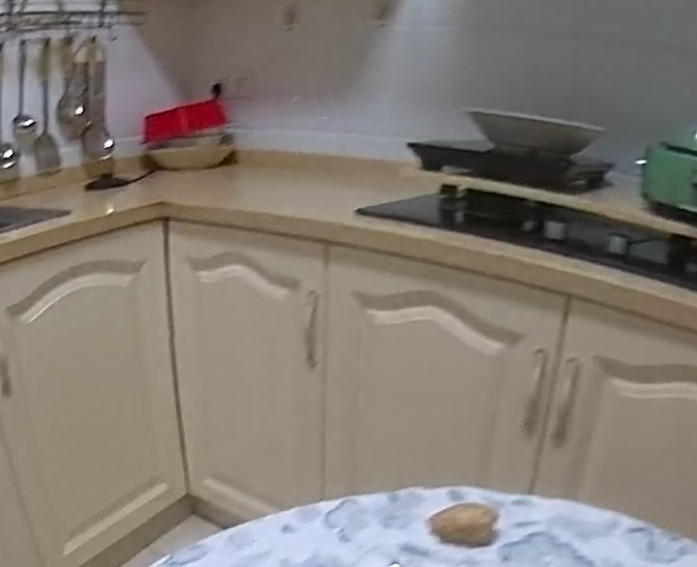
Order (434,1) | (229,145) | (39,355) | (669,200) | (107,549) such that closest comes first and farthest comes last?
(669,200)
(39,355)
(107,549)
(434,1)
(229,145)

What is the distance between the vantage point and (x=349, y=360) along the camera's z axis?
3.772 feet

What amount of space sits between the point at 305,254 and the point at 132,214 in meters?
0.373

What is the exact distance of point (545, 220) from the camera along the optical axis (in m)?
1.046

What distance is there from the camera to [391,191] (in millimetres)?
1387

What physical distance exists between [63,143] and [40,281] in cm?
70.4

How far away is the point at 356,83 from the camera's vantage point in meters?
1.655

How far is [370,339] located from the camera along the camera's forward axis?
1116 millimetres

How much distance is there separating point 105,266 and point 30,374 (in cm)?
24.9

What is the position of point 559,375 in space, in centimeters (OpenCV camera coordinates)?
(31.7, 13.0, 93.7)

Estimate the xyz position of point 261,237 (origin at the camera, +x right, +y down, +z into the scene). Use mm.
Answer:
(-160, -88, 1196)

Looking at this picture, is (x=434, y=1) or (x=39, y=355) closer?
(x=39, y=355)

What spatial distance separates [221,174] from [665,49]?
1096 mm

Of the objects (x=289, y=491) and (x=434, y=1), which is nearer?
(x=289, y=491)

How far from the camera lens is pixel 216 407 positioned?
1374 millimetres

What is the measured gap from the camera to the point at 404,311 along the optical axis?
3.490 ft

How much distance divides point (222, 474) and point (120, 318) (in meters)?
0.437

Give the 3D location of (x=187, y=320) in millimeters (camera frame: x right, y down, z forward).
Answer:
(-339, 67, 1355)

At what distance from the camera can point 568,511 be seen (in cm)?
46.7

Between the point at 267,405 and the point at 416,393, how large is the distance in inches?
13.61

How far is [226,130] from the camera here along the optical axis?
1905 millimetres

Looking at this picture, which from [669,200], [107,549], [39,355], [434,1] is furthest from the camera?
[434,1]
